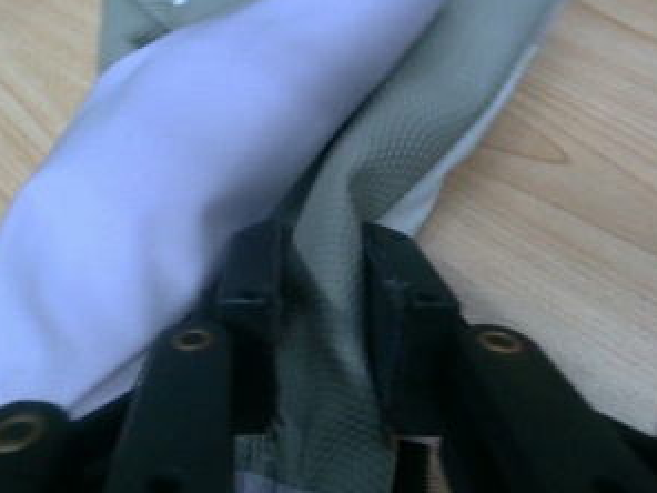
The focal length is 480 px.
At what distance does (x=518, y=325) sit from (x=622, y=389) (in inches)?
0.95

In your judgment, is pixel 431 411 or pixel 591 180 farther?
pixel 591 180

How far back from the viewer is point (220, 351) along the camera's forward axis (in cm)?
6.6

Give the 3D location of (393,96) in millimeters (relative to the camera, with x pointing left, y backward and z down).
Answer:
(-12, -96, -29)

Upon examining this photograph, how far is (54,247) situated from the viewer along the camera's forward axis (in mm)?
77

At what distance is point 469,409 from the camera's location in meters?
0.065

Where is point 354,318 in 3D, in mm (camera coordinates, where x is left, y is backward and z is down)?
(-4, -91, 13)

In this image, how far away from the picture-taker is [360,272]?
94 mm

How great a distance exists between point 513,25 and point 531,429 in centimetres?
9.3

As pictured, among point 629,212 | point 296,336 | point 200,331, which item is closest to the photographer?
point 200,331

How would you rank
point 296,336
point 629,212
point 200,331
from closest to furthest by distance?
point 200,331 < point 296,336 < point 629,212

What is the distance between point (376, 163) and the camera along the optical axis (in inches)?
3.67

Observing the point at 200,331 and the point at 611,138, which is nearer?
the point at 200,331

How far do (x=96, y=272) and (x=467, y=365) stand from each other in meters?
0.058

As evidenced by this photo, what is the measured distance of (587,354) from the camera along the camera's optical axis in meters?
0.115

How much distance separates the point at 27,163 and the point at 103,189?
77 millimetres

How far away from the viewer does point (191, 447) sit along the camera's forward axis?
0.168 ft

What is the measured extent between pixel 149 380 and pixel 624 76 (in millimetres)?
148

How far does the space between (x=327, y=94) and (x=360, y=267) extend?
3.3 cm

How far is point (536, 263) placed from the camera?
123 millimetres

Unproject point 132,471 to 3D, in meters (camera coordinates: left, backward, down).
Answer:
(0.020, -0.047, 0.023)

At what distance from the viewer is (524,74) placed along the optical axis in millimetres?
143
